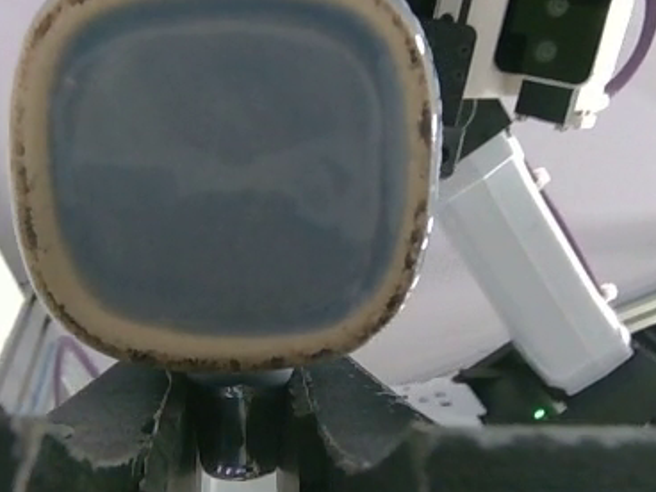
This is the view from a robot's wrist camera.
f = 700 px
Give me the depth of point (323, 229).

approx. 7.6 cm

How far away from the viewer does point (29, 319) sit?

approx. 64.0 cm

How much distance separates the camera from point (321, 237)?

approx. 7.6 cm

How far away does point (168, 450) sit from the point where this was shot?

approx. 7.2 cm

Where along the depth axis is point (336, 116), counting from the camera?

approx. 7.0 cm

